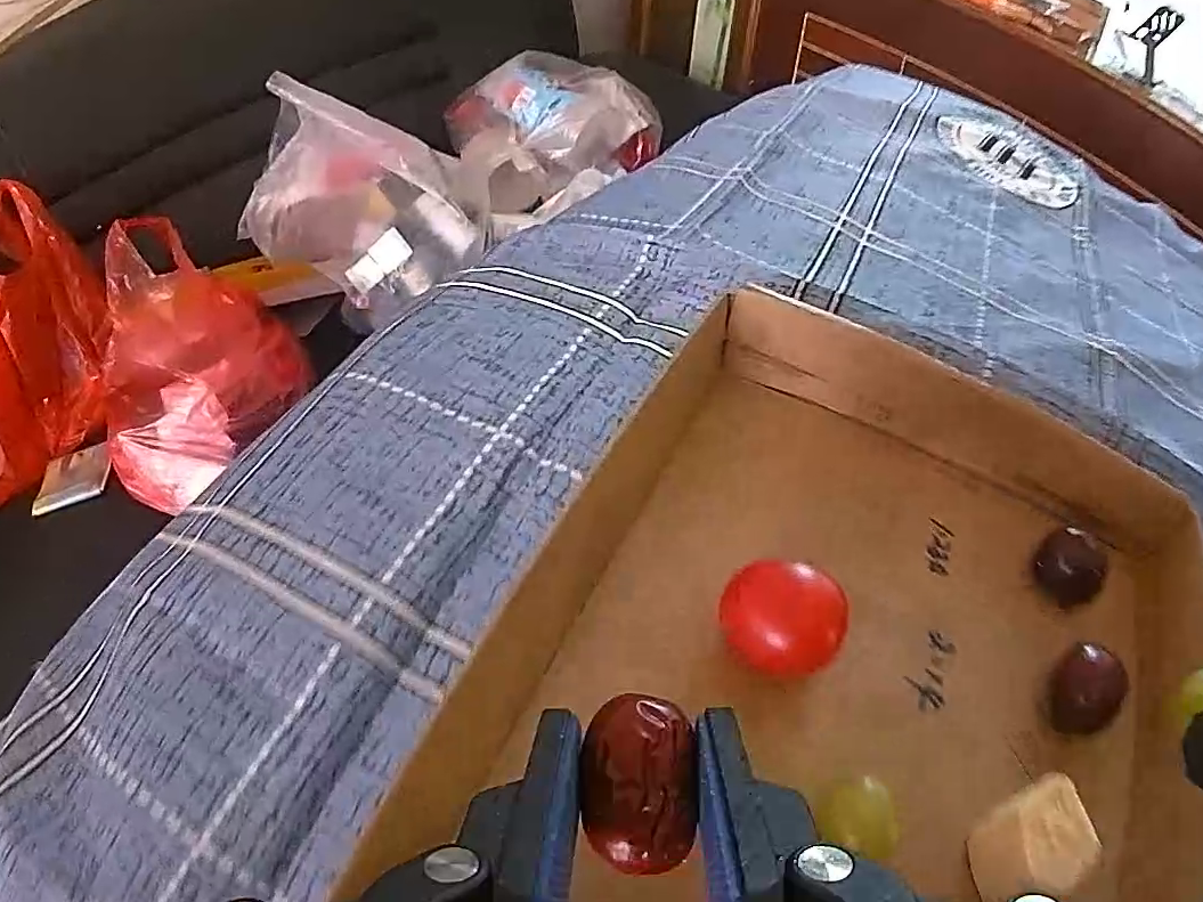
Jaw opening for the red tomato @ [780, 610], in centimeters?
Approximately 3.5 centimeters.
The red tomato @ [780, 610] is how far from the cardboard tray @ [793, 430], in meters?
Close to 0.097 meters.
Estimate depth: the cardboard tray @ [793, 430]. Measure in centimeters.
Roughly 25.0 centimeters.
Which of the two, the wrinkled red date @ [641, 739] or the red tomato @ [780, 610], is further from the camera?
The red tomato, I'd say.
